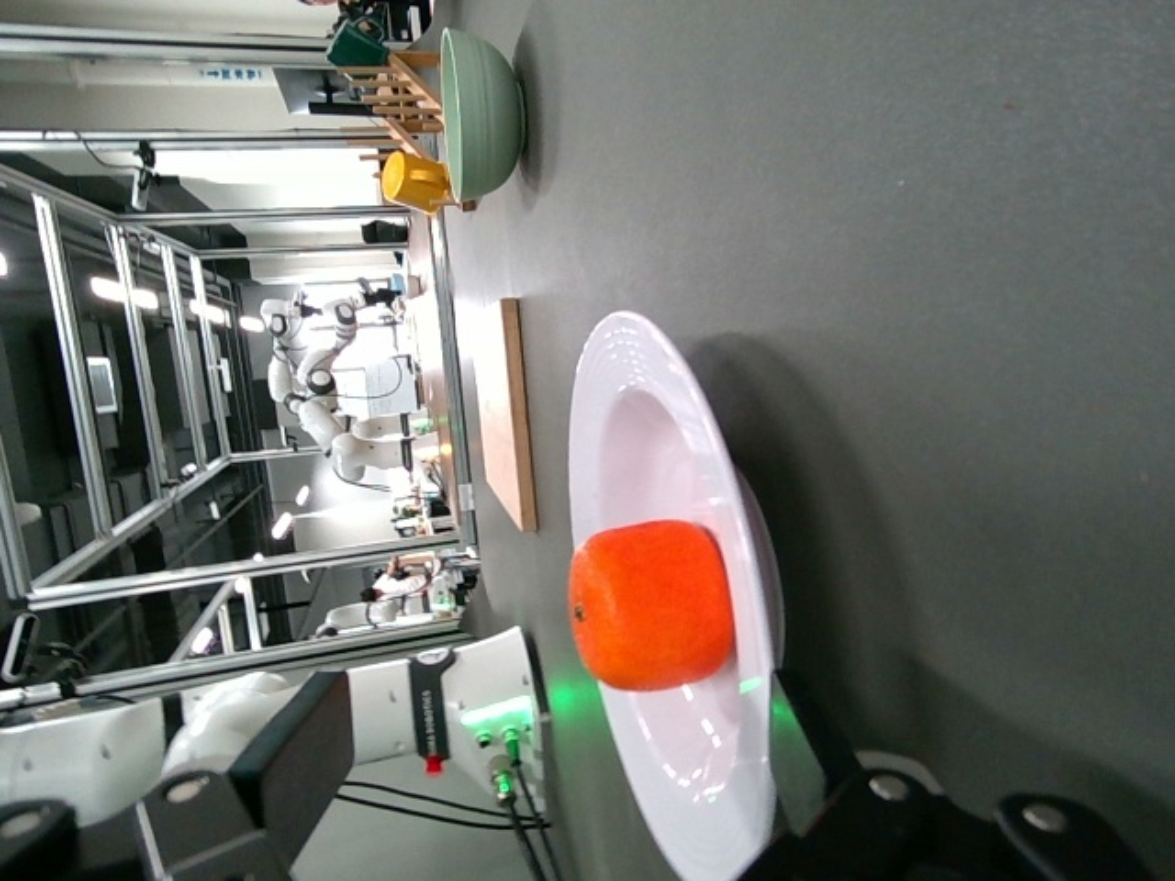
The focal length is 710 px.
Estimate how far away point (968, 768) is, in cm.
16.3
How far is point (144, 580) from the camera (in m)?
2.02
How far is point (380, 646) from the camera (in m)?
1.45
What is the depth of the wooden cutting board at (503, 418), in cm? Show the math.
Physical size: about 24.0 cm
Edge pixels: (494, 305), (512, 521)
Size in pixels = sqrt((512 - 494)^2 + (521 - 305)^2) = 217 px
Distance = focal length * physical size / size in pixels = 710 * 24.0 / 217 = 78.5 cm
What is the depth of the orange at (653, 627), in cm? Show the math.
Physical size: about 6.1 cm
Edge pixels: (633, 524), (665, 686)
Size in pixels = sqrt((665 - 633)^2 + (686 - 524)^2) = 165 px
Distance = focal length * physical size / size in pixels = 710 * 6.1 / 165 = 26.2 cm
